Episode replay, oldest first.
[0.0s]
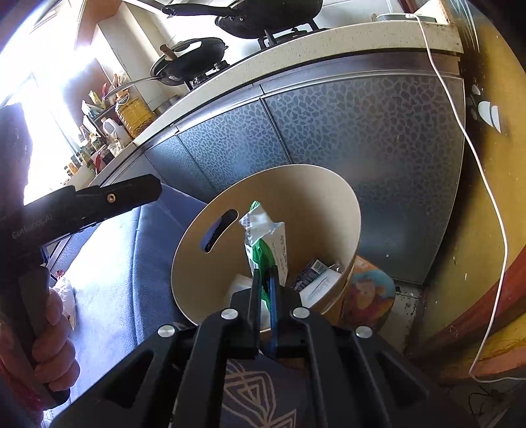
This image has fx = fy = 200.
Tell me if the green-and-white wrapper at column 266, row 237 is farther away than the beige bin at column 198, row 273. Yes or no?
No

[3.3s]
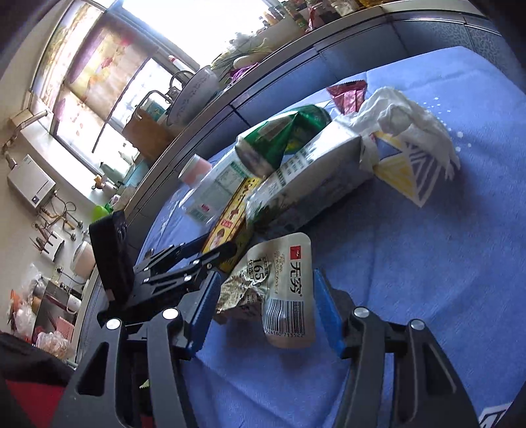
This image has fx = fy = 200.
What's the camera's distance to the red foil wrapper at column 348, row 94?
7.2 inches

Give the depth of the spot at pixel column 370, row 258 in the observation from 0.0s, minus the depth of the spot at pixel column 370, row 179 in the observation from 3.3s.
14.9 inches

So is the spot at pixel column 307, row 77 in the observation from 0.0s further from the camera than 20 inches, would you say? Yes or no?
No

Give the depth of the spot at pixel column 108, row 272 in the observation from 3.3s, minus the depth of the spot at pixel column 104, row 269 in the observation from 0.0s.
-1.9 inches

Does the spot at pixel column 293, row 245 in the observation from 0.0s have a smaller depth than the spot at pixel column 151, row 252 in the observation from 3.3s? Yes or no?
Yes

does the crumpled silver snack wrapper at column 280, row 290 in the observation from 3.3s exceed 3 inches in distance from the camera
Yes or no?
Yes

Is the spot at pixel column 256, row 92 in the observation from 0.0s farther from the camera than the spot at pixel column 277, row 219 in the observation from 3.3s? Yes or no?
Yes

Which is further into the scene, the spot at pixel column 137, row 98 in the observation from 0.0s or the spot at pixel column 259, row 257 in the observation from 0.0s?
The spot at pixel column 137, row 98 in the observation from 0.0s

